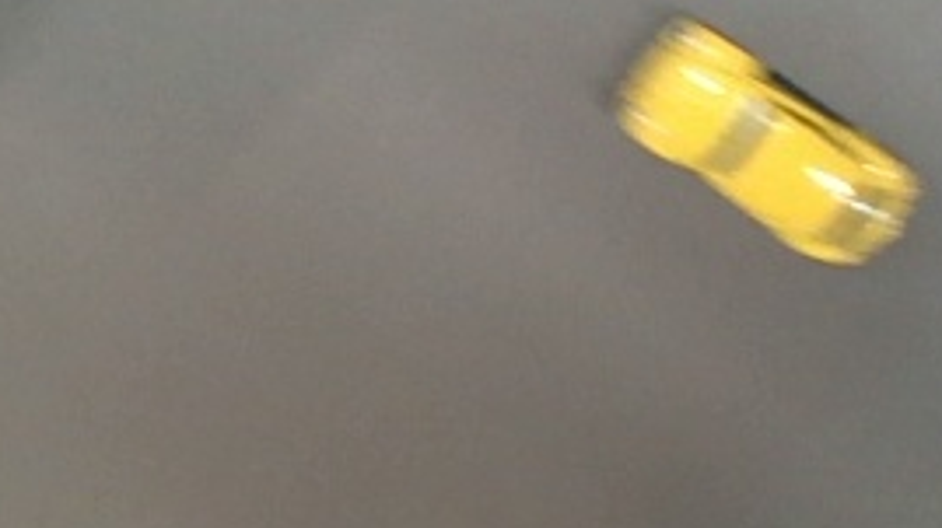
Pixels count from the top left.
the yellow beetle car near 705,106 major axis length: 4.6 inches
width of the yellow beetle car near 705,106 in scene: 1.7 inches
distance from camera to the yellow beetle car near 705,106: 18.9 inches
